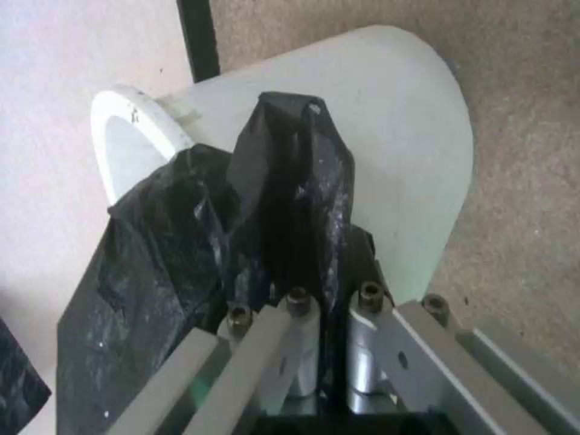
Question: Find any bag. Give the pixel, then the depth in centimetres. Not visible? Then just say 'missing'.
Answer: [283, 199], 11 centimetres

